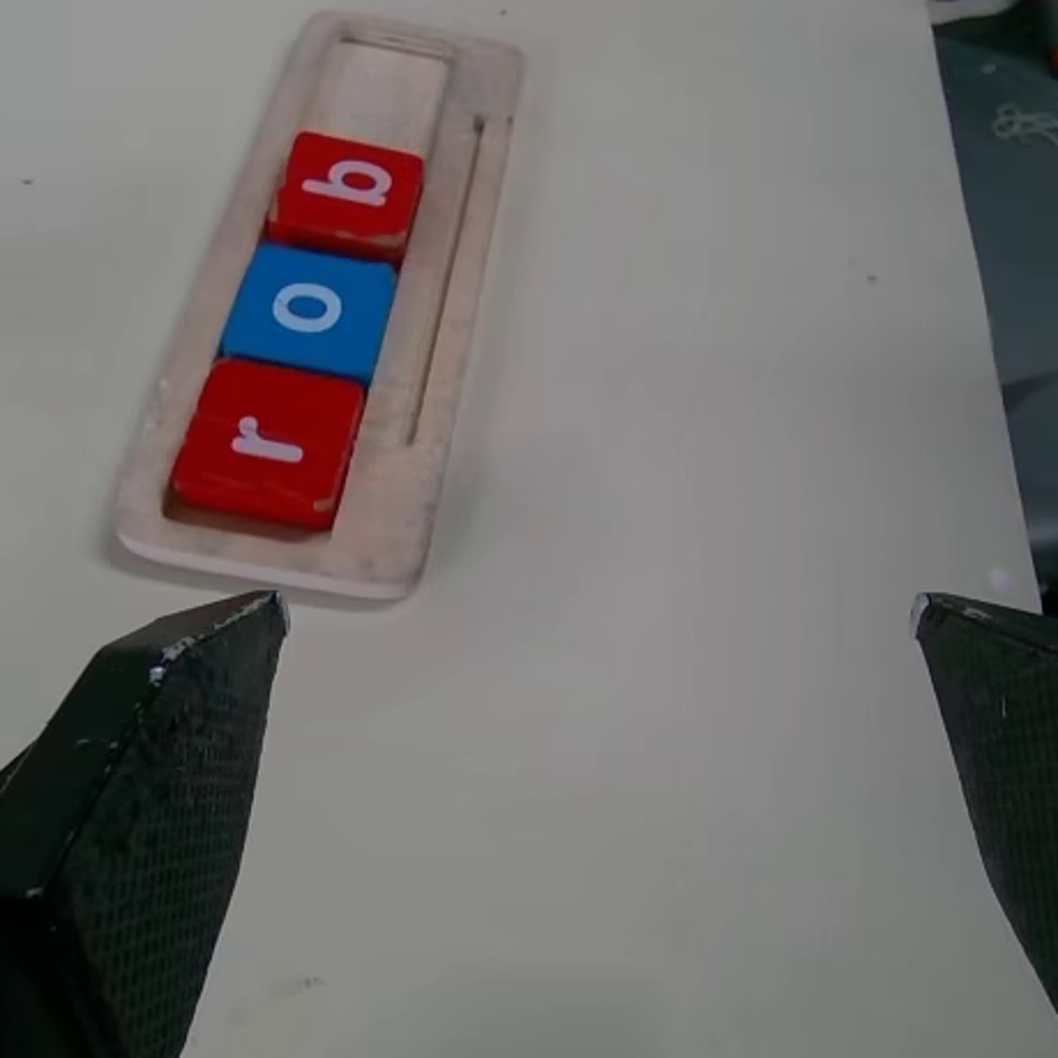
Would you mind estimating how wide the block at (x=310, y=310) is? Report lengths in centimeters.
~3.1 centimeters.

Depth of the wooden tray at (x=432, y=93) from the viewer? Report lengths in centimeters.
~23.5 centimeters.

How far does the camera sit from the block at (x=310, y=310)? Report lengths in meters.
~0.192 meters.

